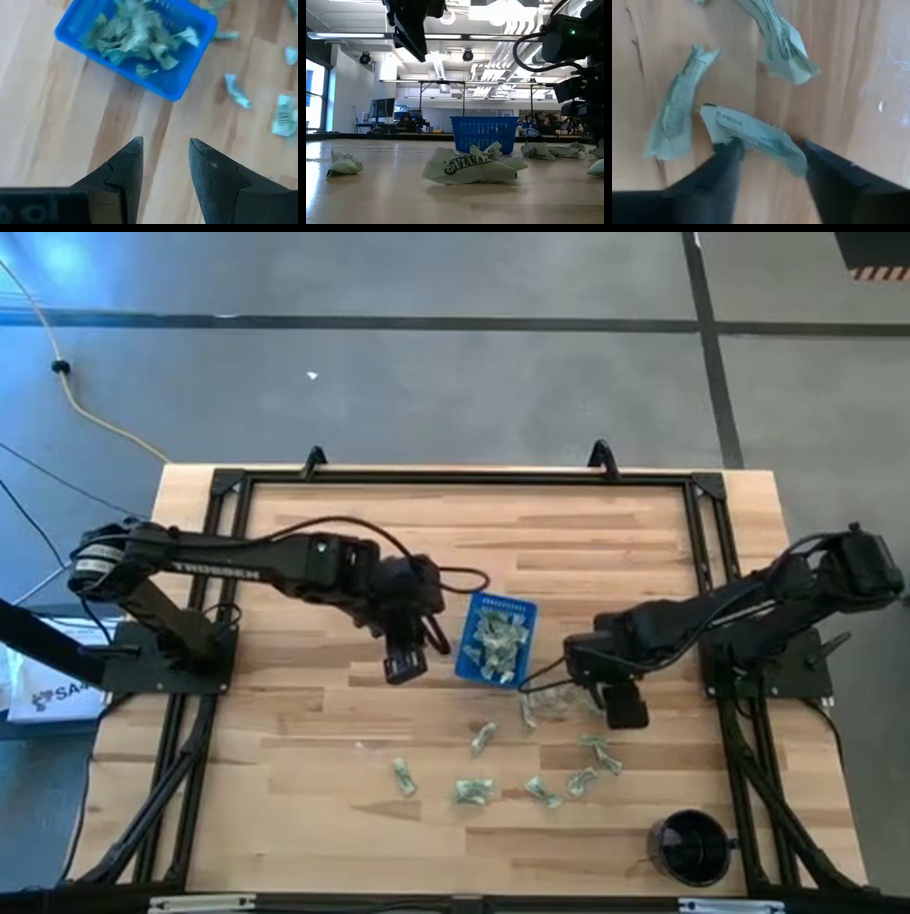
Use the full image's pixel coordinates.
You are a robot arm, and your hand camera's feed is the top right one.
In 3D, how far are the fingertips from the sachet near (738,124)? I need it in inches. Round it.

1 in.

